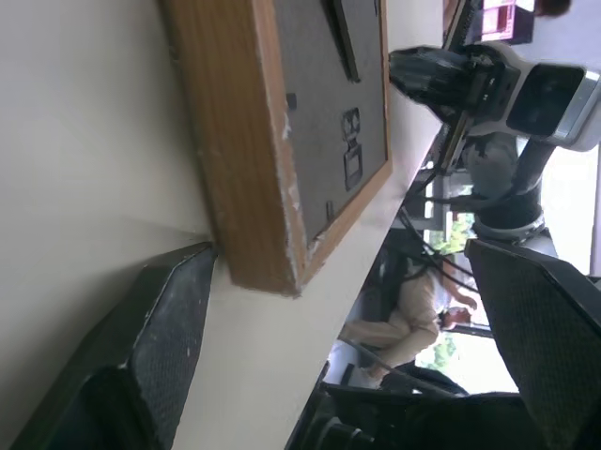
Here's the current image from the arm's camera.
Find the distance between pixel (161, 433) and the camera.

I'd say 6.4 centimetres.

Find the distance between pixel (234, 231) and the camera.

I'd say 9.7 centimetres.

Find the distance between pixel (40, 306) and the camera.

I'd say 6.8 centimetres.

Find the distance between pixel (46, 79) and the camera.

I'd say 6.5 centimetres.

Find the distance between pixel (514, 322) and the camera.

I'd say 7.9 centimetres.

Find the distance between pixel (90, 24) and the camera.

I'd say 6.9 centimetres.

